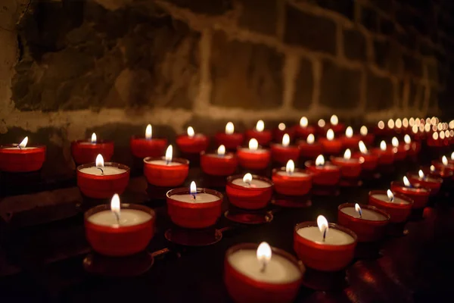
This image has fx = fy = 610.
> Width of the candle at pixel x=119, y=228 please. Round it. Tell me briefly.
About 6 centimetres, judging by the image.
> real length of the white wax at pixel x=272, y=270? Round it. Tell me briefly.
Maybe 6 centimetres.
> Estimate the distance from the camera to the white wax at pixel x=272, y=270. Round it. Answer in a sentence.
The camera is 52 centimetres from the white wax at pixel x=272, y=270.
